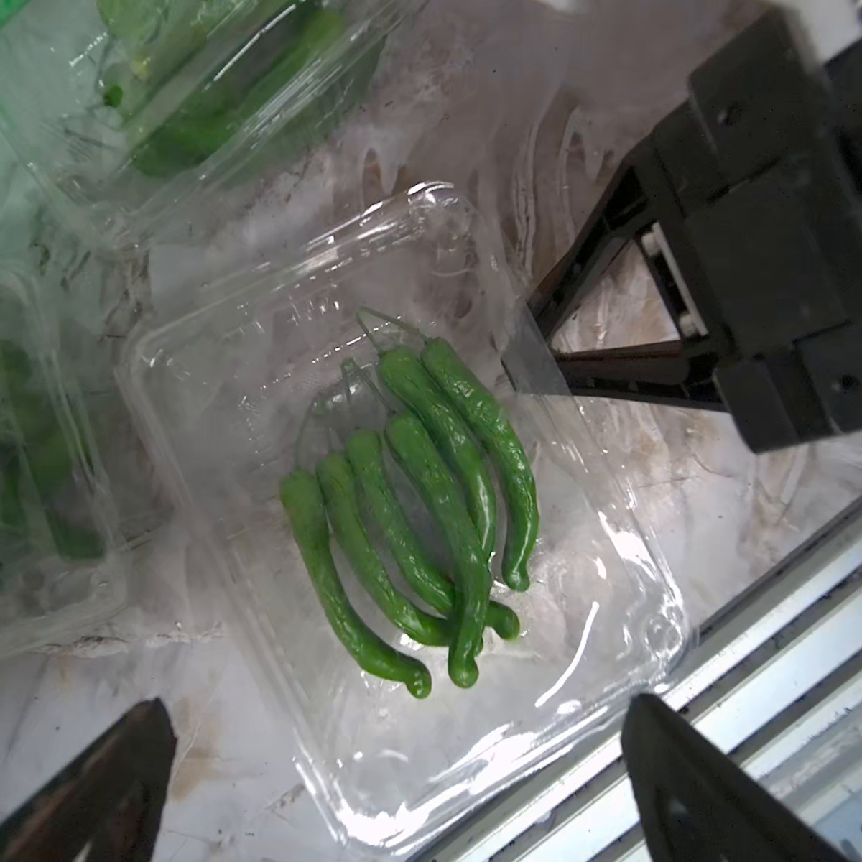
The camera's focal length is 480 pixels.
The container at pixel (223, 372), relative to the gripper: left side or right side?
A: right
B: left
B
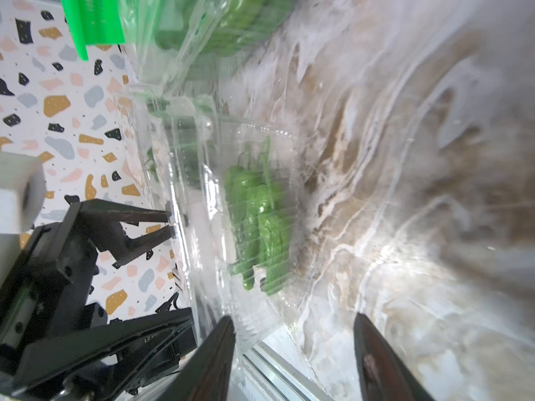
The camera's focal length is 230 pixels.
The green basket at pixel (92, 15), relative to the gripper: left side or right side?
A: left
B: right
A
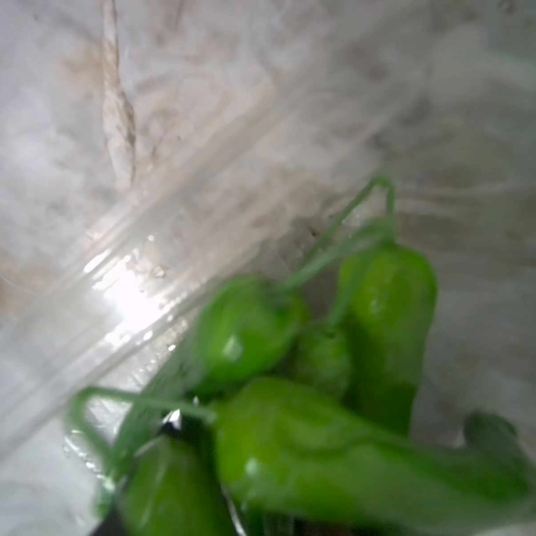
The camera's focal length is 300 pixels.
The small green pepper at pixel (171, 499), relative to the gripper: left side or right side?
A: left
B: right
A
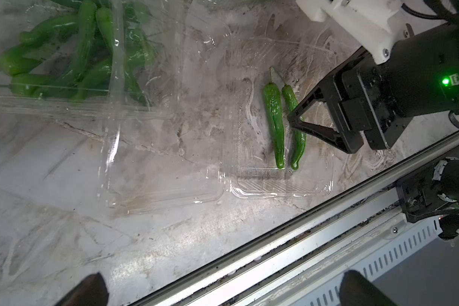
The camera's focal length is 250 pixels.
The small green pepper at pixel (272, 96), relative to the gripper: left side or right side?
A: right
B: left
A
